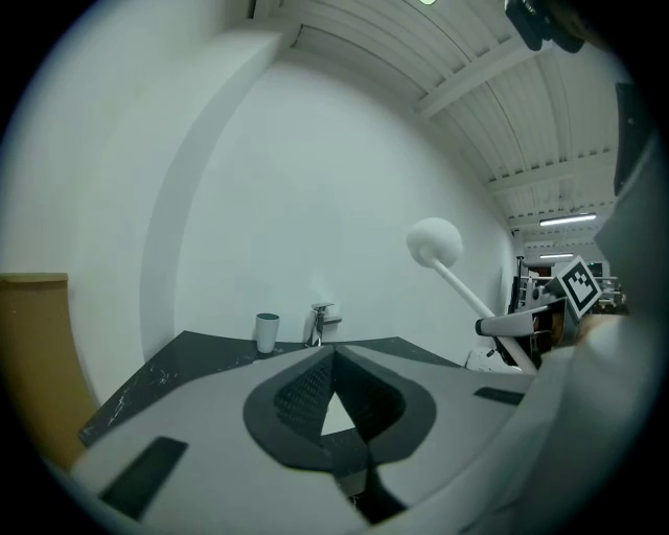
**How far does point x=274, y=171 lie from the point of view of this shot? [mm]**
610 millimeters

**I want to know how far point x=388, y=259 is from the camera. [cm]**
86.9 centimeters

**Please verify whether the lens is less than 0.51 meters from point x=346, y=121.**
no

